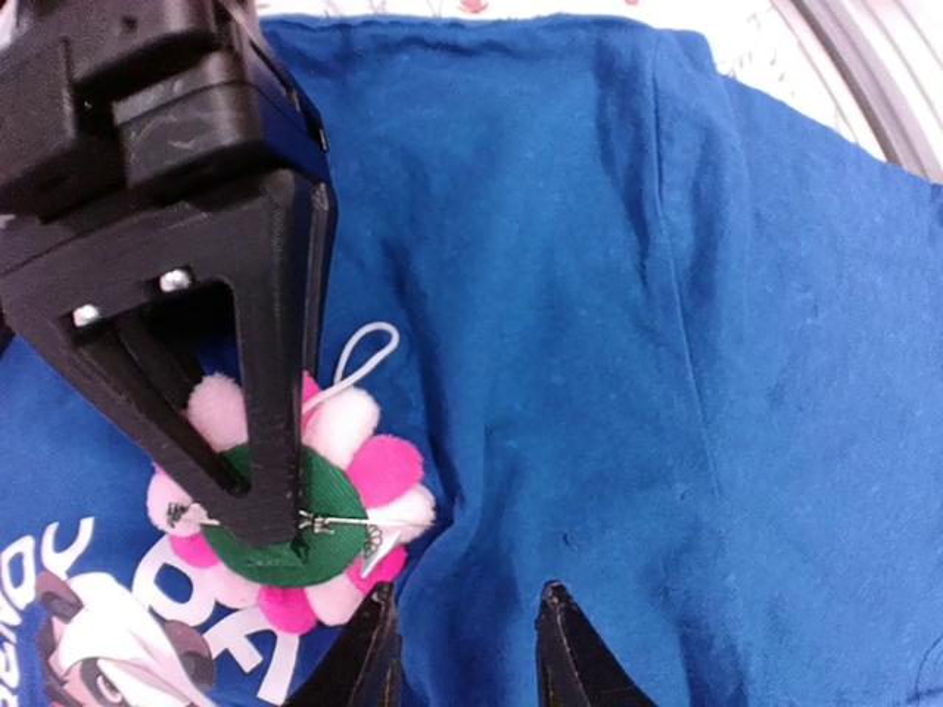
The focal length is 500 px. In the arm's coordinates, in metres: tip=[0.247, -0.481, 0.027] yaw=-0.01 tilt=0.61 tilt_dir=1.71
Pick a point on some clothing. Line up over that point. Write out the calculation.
Clothing: at (659, 293)
Where the gripper would land: (478, 571)
Offset right in the picture ≈ 0.046 m
Offset up in the picture ≈ 0.070 m
Picture right, in the arm's axes = (cos(yaw), sin(yaw)) = (cos(-0.01), sin(-0.01)) = (1.000, -0.010)
Picture up, in the arm's axes = (-sin(yaw), cos(yaw)) = (0.010, 1.000)
Move = offset right * picture right + offset up * picture up = 0.046 * (1.000, -0.010) + 0.070 * (0.010, 1.000) = (0.047, 0.070) m
Target = tip + move = (0.247, -0.481) + (0.047, 0.070) = (0.294, -0.411) m
Length of the move = sqrt(0.047^2 + 0.070^2) = 0.084 m
Lined up already (within 0.02 m)? 0.084 >= 0.02, so no
